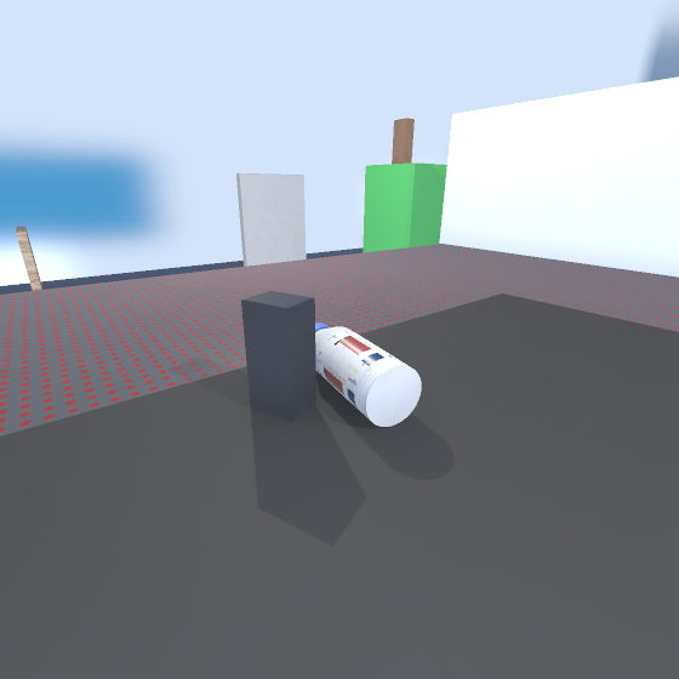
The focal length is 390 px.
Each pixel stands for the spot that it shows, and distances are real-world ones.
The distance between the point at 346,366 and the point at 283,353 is 48 millimetres.
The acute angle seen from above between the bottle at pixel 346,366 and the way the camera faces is 28°.
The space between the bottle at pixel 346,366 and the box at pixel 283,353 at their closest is 12 millimetres.
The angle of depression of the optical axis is 21°.
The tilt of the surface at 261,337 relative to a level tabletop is 90°.
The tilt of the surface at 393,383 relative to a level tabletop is 90°.
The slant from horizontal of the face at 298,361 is 90°.
